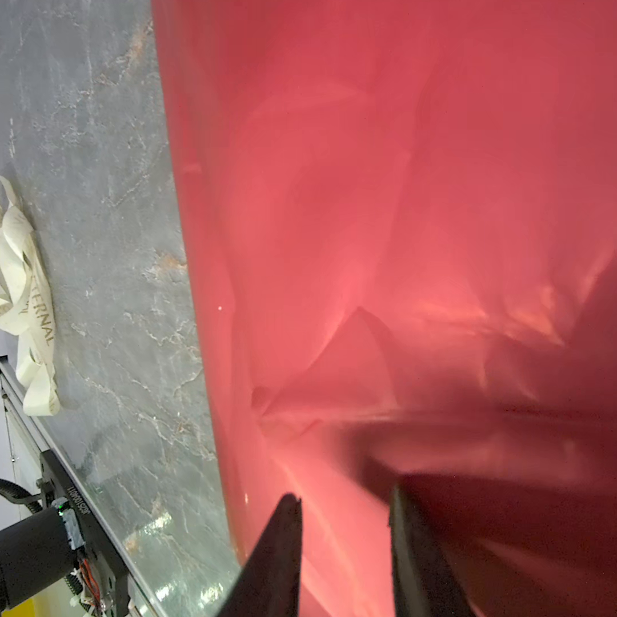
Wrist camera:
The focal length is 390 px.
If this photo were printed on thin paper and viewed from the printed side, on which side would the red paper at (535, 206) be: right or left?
right
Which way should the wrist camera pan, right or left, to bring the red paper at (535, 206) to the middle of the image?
right
